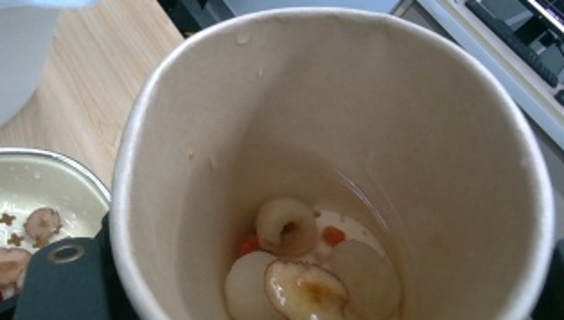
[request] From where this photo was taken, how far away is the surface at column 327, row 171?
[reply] 13.9 cm.
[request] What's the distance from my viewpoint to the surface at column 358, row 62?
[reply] I'd say 10.5 cm.
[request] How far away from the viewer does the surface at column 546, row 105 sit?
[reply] That's 118.1 cm.
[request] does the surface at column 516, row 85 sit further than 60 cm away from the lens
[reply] Yes.
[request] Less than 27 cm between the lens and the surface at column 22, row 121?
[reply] No.
